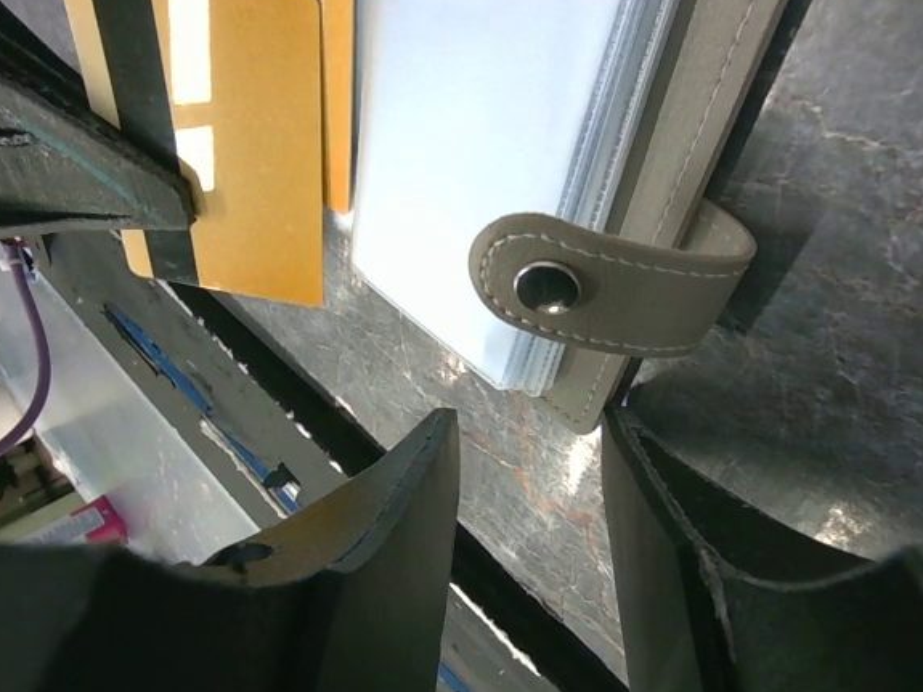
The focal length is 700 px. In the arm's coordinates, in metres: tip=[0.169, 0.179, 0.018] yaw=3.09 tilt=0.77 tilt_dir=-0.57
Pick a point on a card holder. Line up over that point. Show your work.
Card holder: at (618, 291)
Where the gripper would land: (555, 404)
Offset right in the image ≈ 0.030 m
Offset up in the image ≈ 0.047 m
Image right, in the arm's axes = (cos(yaw), sin(yaw)) = (cos(3.09), sin(3.09)) = (-0.999, 0.052)
Image up, in the arm's axes = (-sin(yaw), cos(yaw)) = (-0.052, -0.999)
Move = offset right × image right + offset up × image up = 0.030 × (-0.999, 0.052) + 0.047 × (-0.052, -0.999) = (-0.032, -0.045) m
Target = tip + move = (0.169, 0.179) + (-0.032, -0.045) = (0.137, 0.134) m
Length of the move = √((-0.032)² + (-0.045)²) = 0.055 m
Lined up before moving (within 0.02 m)? 0.055 ≥ 0.02, so no
